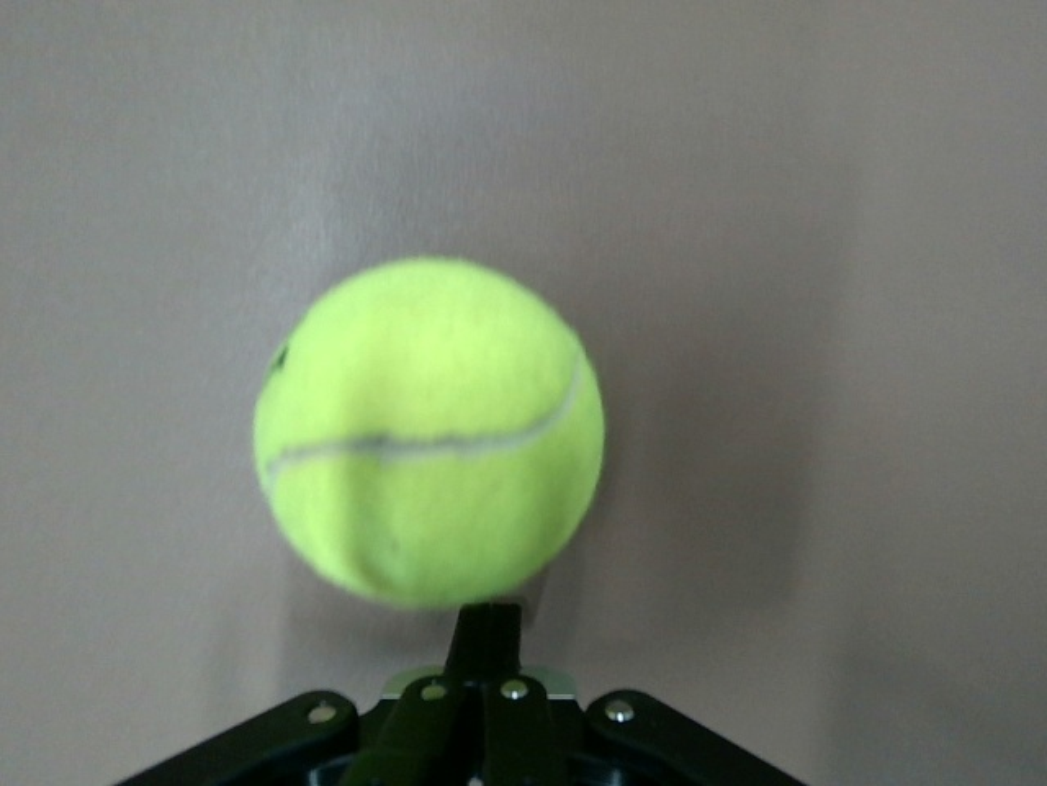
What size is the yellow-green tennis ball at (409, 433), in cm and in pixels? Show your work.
True size ≈ 6.1 cm
Edge pixels: (254, 433), (602, 433)
Size in the image = 602 - 254 = 348 px
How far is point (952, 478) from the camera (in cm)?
16.5
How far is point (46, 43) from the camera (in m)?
0.139
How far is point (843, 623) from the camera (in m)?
0.166
